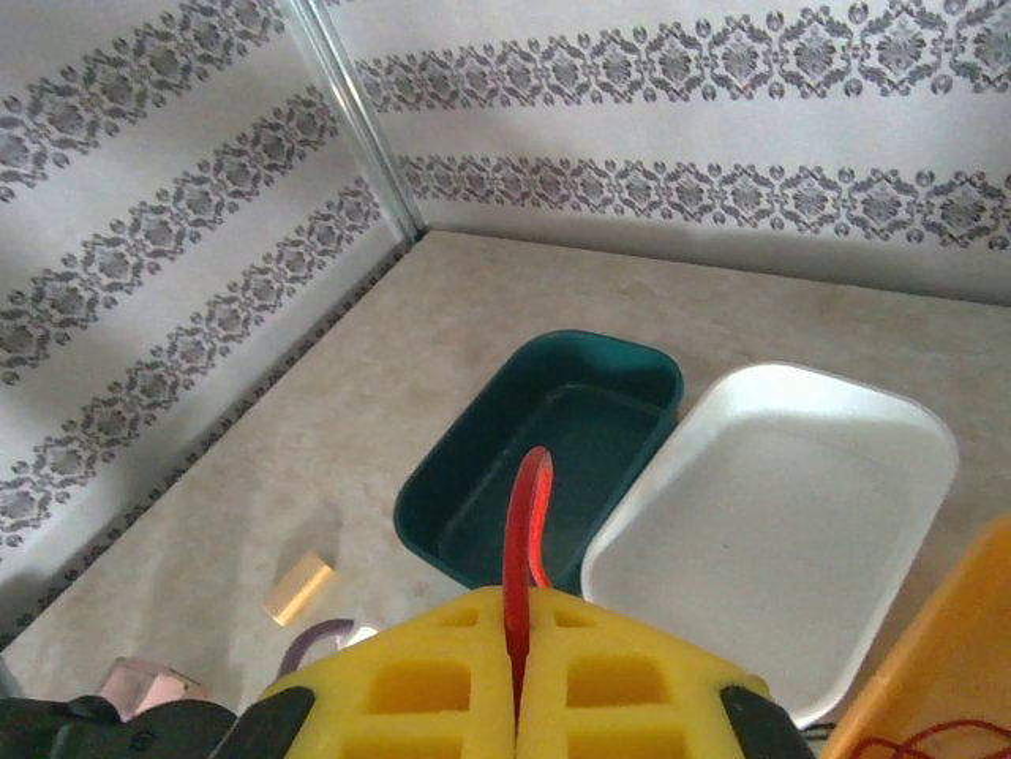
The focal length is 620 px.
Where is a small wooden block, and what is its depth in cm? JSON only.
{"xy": [286, 600], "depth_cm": 52.5}
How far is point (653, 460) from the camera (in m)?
0.441
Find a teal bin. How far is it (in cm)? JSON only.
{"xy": [588, 396], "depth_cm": 58.6}
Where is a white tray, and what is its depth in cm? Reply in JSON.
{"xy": [763, 541], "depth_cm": 44.2}
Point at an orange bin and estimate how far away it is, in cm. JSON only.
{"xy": [945, 672], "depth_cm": 35.4}
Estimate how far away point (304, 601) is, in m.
0.529
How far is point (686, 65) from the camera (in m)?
0.554
